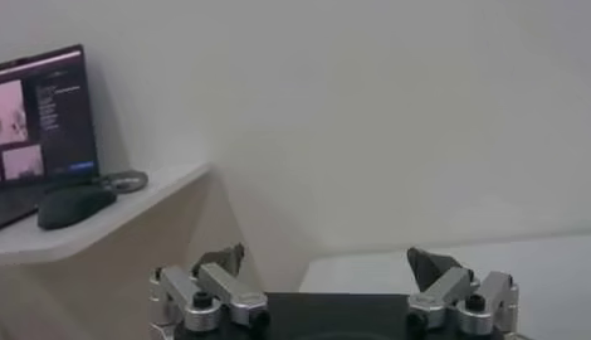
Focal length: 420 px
Comparing how far point (11, 278) and point (365, 45) are from the camera, the nearer is point (365, 45).
From the camera's viewpoint, the farther of point (557, 306) and point (113, 336) is point (113, 336).
The range from the camera to point (190, 8) is 72 centimeters.
The range from the camera to point (11, 125) is 83 centimeters.
The distance between the camera and point (397, 72) comes out to 65 centimeters.
As the crow flies, point (113, 336) to point (11, 278) is 29 centimeters.
The segment joining point (397, 72) and point (190, 8) has a length of 38 centimeters.
